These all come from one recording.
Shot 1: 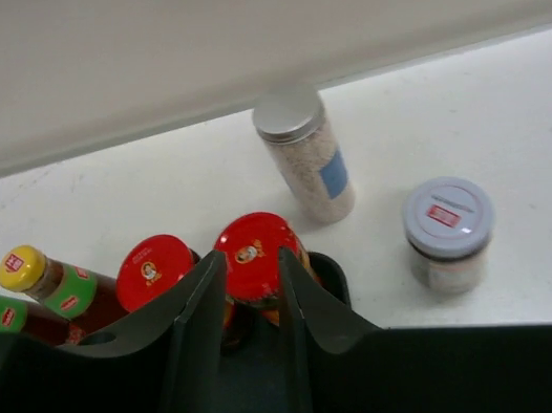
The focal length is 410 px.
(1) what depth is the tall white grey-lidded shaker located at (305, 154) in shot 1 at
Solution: 13.5 inches
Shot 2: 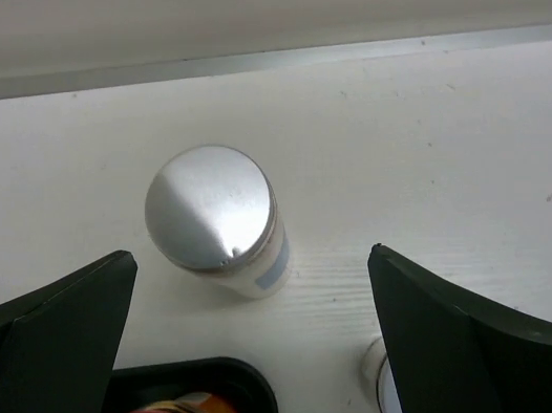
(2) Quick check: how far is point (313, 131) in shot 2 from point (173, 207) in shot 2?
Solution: 7.7 inches
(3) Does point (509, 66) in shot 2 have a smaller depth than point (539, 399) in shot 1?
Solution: no
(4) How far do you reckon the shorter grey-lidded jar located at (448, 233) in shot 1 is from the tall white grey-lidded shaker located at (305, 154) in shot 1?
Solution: 5.0 inches
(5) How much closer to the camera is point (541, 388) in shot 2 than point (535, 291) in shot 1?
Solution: 11.2 inches
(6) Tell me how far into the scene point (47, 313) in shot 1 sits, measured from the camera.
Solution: 14.3 inches
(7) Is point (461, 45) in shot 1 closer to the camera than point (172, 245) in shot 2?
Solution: no
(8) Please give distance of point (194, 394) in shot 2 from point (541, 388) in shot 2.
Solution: 9.6 inches
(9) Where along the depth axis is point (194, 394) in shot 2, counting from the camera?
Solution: 10.4 inches
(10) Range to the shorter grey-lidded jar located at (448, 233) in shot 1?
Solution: 11.6 inches
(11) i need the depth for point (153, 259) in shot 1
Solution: 12.5 inches
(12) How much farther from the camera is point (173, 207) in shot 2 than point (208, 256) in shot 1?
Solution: 1.9 inches
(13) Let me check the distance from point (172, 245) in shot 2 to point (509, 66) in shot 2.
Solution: 13.1 inches
